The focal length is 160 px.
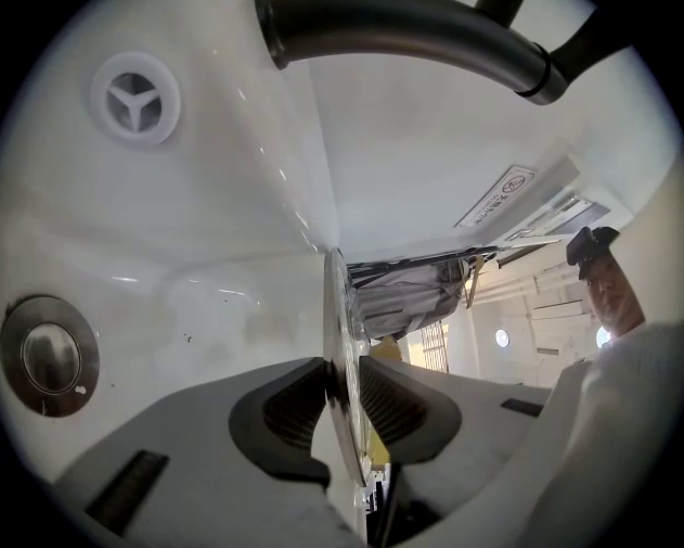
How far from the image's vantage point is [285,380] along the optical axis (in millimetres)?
71

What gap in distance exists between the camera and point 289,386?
0.067 metres

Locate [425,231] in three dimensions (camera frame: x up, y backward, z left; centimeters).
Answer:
(11.9, -42.5, -23.5)

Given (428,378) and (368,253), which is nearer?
(428,378)

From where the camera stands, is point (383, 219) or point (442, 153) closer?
point (442, 153)

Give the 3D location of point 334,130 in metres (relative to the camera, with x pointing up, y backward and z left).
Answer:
(0.156, -0.144, 0.008)

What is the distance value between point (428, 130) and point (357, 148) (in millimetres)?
95

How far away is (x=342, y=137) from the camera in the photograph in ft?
0.503

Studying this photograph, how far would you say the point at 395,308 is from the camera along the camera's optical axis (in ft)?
2.550

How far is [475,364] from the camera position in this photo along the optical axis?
3.802 metres

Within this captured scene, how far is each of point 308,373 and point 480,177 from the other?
40.8 centimetres

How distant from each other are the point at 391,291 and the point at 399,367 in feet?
2.383

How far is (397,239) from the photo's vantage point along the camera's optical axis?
1.453 feet

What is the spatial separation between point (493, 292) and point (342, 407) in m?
5.148

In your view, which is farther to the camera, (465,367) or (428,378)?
(465,367)

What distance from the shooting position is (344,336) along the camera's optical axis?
10.9cm

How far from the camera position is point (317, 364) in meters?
0.094
